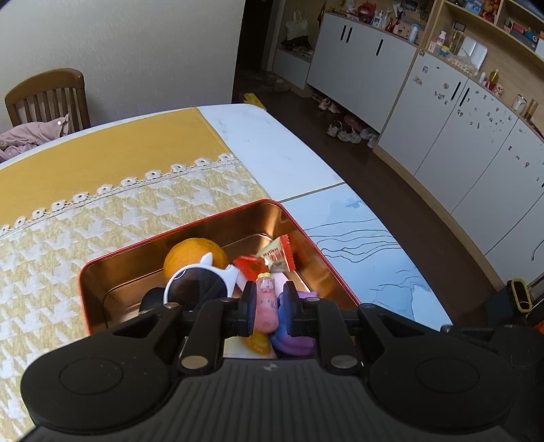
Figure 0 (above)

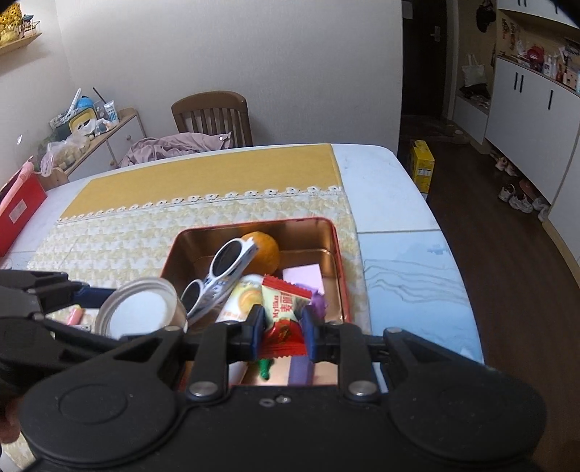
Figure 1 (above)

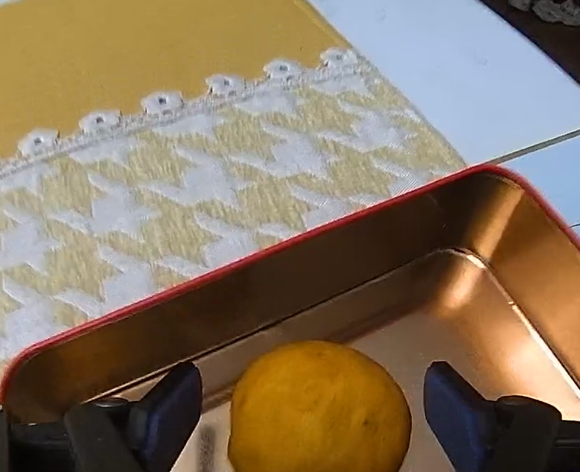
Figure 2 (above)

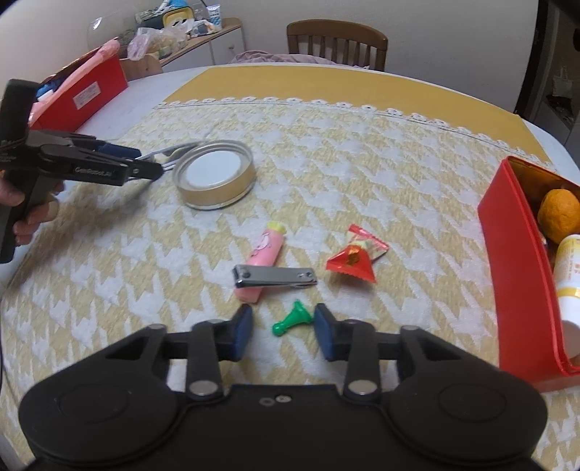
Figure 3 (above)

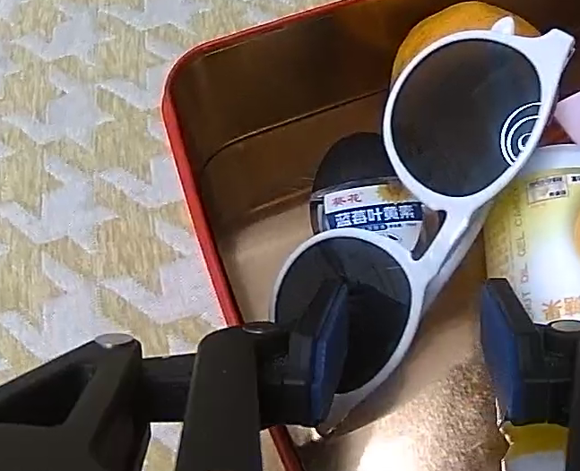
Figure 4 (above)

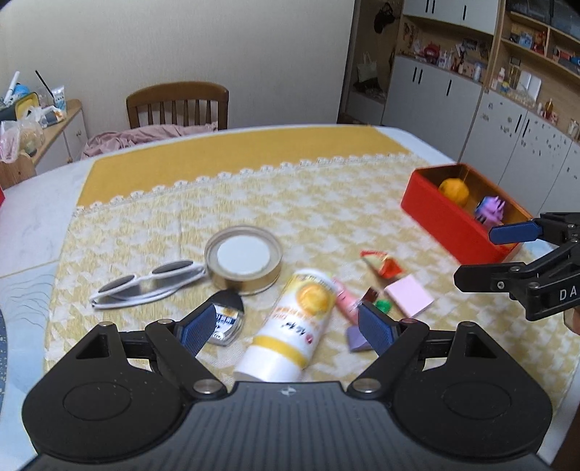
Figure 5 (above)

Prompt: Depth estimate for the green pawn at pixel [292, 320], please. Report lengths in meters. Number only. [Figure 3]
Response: 0.164

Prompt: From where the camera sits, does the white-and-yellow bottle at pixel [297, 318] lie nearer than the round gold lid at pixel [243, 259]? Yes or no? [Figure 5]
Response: Yes.

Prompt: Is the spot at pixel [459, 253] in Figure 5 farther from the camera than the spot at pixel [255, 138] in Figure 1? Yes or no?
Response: No.

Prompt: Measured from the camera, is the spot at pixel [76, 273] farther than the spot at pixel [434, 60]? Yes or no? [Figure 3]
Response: No.

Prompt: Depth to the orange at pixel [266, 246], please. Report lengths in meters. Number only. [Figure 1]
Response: 0.287

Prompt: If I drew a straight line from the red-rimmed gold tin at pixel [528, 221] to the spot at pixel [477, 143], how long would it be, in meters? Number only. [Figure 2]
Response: 0.111

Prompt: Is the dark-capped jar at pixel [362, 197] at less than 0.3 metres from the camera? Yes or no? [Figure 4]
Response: Yes.

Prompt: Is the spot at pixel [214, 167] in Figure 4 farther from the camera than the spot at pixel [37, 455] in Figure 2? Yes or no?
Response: Yes.

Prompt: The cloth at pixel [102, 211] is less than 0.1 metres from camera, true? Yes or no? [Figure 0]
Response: No.

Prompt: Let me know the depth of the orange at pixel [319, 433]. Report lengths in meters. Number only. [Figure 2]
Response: 0.131

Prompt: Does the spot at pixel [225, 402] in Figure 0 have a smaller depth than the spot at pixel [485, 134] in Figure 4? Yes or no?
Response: Yes.

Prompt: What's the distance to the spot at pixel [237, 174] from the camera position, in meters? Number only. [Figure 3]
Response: 0.226

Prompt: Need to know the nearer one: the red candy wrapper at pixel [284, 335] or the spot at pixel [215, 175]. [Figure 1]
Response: red candy wrapper at pixel [284, 335]

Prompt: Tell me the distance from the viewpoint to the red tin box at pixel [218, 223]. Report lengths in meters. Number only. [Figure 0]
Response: 0.215

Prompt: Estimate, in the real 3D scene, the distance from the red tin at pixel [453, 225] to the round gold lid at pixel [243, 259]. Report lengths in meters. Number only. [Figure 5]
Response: 0.267

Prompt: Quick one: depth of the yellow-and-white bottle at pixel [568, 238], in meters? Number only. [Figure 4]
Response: 0.163

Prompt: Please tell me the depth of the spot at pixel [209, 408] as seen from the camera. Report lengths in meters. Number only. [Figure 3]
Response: 0.050

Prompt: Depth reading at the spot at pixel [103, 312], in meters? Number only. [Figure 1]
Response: 0.179

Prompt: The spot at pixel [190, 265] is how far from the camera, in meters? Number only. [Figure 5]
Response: 0.260

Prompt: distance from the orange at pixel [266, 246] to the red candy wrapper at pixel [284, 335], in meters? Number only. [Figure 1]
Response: 0.168

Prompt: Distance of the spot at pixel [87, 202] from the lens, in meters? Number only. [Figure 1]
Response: 0.544

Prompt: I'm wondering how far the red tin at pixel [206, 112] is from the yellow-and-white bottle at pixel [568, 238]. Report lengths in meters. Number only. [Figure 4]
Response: 0.115

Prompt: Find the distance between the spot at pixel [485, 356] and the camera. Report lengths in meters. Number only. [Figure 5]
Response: 0.065

